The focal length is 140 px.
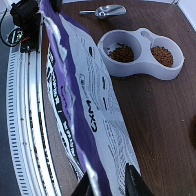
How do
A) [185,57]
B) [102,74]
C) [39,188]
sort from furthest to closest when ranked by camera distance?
[185,57] > [39,188] > [102,74]

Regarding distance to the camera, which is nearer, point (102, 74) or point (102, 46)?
point (102, 74)

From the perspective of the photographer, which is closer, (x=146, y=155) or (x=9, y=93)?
(x=146, y=155)

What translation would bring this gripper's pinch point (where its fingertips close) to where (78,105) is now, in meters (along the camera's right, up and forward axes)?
(-0.024, 0.049, 0.008)

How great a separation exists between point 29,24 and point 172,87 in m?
0.531

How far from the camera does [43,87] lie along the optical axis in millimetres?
397

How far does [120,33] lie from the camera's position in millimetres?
414

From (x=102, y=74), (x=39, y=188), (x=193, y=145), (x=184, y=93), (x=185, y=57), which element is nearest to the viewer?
(x=102, y=74)

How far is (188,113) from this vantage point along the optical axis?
39.5cm

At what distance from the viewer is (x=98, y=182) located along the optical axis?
0.233 ft

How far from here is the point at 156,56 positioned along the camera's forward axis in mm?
415

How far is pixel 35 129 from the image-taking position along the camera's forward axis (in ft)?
1.186

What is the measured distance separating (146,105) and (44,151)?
32.4 cm

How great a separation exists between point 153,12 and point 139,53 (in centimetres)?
30.9

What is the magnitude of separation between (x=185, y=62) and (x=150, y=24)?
215 mm

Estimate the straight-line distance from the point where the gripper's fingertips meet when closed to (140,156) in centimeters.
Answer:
30.3

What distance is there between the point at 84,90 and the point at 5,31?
0.572m

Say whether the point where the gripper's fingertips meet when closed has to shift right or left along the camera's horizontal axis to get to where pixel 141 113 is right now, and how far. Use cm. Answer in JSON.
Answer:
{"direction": "right", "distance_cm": 11.6}

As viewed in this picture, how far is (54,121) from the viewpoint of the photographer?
0.371 m

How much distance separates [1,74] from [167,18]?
0.727 m

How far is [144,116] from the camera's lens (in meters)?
0.386

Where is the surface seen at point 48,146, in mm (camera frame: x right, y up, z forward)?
(-137, -132, 351)

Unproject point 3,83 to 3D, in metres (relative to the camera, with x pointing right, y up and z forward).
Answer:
(-0.319, 0.047, 0.391)

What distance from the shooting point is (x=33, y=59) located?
421mm

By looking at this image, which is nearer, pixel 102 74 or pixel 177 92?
pixel 102 74

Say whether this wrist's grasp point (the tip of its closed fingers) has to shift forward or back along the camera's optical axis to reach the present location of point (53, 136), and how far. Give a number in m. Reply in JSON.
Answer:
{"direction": "forward", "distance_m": 0.268}

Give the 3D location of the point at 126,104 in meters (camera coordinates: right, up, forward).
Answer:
(0.080, -0.018, 0.394)
